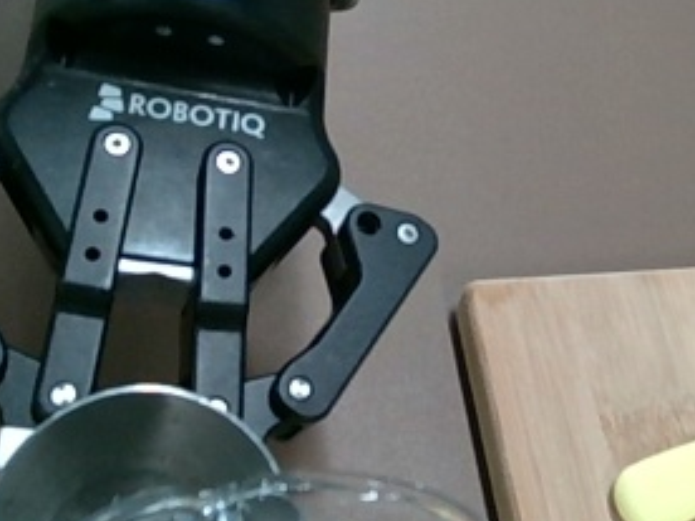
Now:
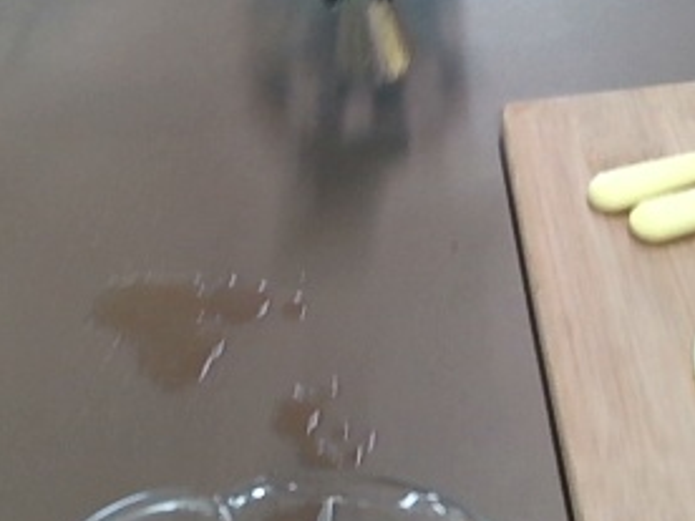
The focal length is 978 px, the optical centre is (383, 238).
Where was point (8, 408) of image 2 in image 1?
out of view
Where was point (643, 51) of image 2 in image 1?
[629, 165]
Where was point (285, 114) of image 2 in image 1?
hidden
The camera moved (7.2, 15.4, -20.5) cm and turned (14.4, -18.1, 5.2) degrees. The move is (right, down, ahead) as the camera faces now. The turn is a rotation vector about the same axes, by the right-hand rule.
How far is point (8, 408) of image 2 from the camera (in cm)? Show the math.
In image 1: out of view, so can't triangulate
Depth by eye ≈ 41.9 cm
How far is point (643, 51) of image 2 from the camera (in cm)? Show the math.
In image 1: (629, 165)
Lens distortion: small
Without the rotation = (629, 165) rotated by (-14.4, 18.1, -5.2) degrees = (1008, 381)
Shift in x = 1008 - 643 = 365 px
Pixels from centre = 1008 - 383 = 625 px
Depth = (focal length * move right - pixels from centre * move ahead) / shift = (978 * 7.2 - 625 * (-20.5)) / 365 = (7041.6 - (-12812.5)) / 365 = 19854.1 / 365 = 54.4 cm
